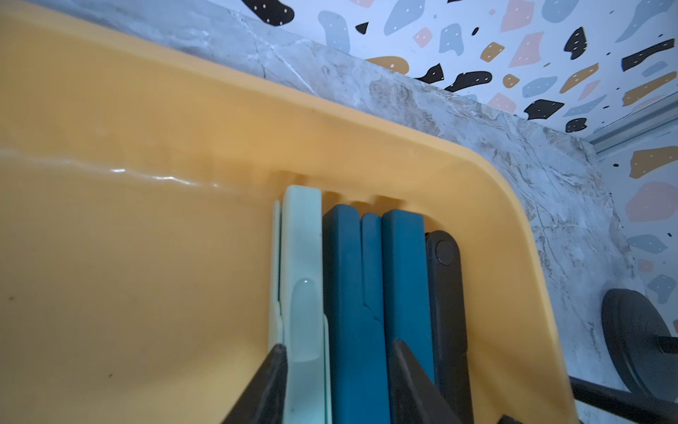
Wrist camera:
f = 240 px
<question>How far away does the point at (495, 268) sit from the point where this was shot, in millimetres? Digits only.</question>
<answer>140</answer>
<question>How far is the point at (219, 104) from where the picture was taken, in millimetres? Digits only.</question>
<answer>101</answer>
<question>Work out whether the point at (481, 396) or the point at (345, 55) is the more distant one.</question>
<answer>point at (345, 55)</answer>
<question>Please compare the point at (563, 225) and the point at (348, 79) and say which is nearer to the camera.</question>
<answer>point at (348, 79)</answer>
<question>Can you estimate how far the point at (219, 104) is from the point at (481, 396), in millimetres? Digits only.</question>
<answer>197</answer>
